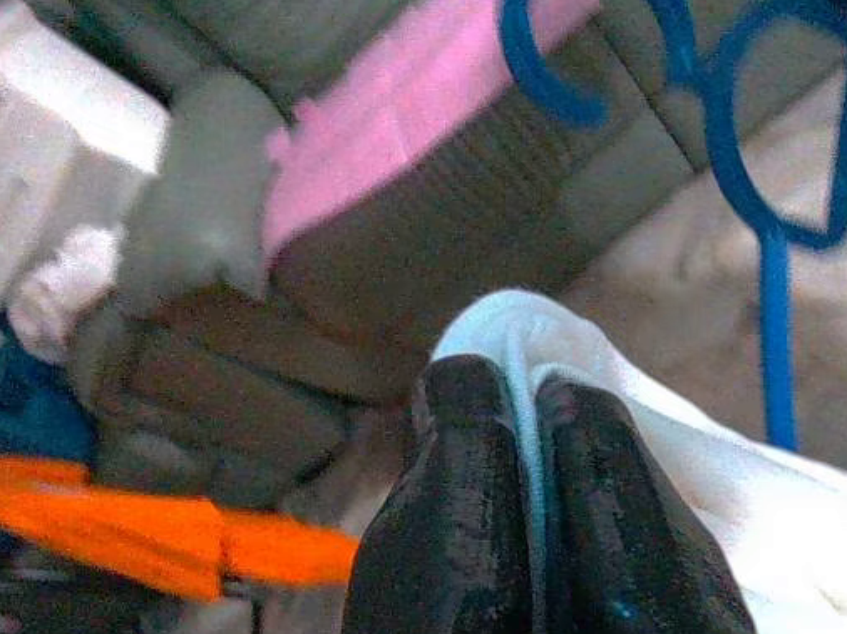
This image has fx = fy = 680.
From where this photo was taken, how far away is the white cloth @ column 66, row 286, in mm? 980 millimetres
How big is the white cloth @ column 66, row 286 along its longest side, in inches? 8.9 inches
